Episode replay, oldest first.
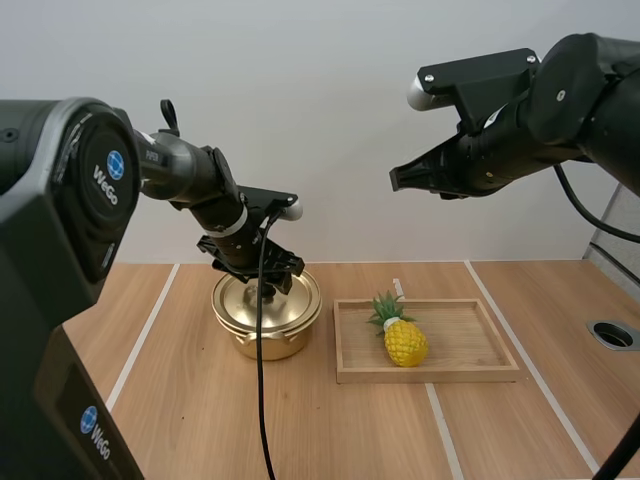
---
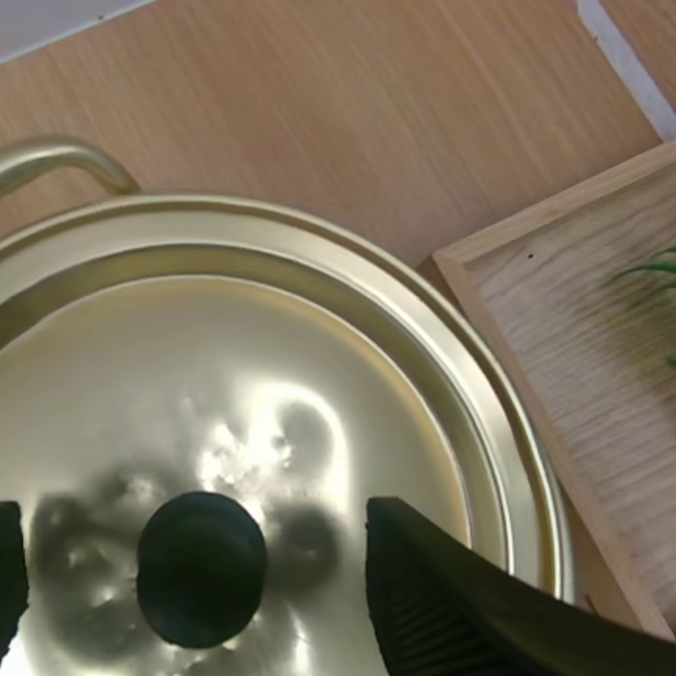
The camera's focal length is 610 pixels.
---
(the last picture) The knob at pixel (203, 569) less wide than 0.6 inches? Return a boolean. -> False
